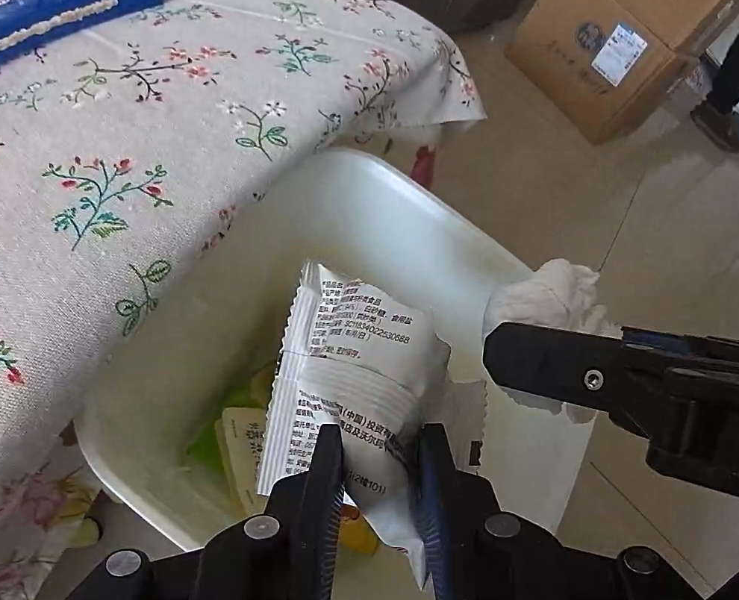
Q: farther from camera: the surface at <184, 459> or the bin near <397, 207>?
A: The surface at <184, 459>.
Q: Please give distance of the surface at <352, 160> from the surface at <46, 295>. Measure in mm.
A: 166 mm.
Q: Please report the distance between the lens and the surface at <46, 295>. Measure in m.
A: 0.142 m.
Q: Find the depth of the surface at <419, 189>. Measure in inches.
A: 10.0 in.
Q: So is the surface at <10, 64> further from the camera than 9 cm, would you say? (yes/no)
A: Yes.
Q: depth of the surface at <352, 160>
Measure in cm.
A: 25.3 cm.
